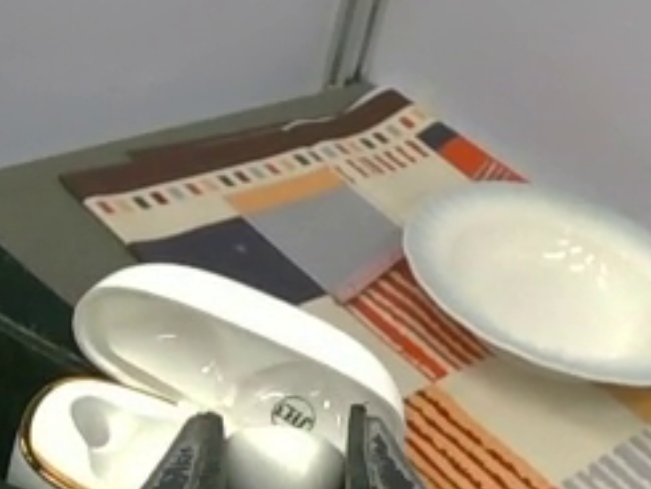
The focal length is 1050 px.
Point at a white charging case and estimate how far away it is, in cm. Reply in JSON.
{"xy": [192, 341], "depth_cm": 15.8}
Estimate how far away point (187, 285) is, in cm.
15.6
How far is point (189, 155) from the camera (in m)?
0.747
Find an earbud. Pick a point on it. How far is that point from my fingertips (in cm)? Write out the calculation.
Where the fingertips would meet: at (292, 440), depth ≈ 14.9 cm
Earbud: at (280, 469), depth ≈ 12.0 cm
Forward = object depth - fingertip depth = 12.0 - 14.9 = -2.9 cm
Right of the fingertips ≈ -0.1 cm
Down from the fingertips ≈ -0.1 cm
Distance = sqrt(forward^2 + right^2 + down^2) = sqrt((-2.9)^2 + (-0.1)^2 + (-0.1)^2) = 2.9 cm
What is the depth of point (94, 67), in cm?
75.2
